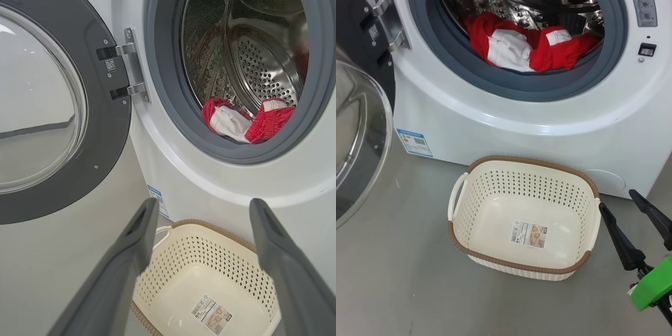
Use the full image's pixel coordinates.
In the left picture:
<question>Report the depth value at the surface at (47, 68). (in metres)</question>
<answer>0.415 metres</answer>
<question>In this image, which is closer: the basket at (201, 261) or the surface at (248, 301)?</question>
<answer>the surface at (248, 301)</answer>
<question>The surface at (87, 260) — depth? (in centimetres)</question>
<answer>66.3 centimetres</answer>
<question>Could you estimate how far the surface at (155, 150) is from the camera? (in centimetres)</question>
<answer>54.7 centimetres</answer>
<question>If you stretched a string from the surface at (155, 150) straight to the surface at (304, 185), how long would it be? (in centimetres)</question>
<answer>33.6 centimetres</answer>
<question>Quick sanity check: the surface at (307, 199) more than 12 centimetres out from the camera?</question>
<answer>yep</answer>
